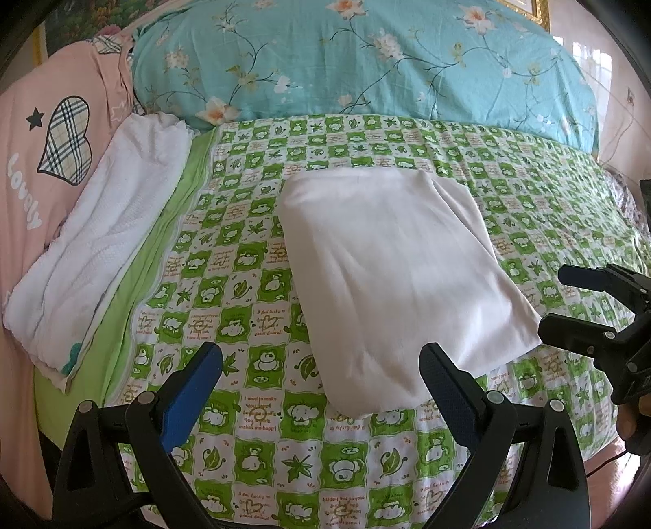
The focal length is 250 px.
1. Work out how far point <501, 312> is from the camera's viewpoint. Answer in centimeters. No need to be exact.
22 centimeters
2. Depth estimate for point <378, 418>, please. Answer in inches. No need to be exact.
8 inches
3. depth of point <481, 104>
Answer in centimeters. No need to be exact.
43 centimeters
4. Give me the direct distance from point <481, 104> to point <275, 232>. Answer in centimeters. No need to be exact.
61 centimeters
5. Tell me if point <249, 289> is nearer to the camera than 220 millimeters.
no
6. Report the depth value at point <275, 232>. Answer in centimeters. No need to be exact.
35 centimeters
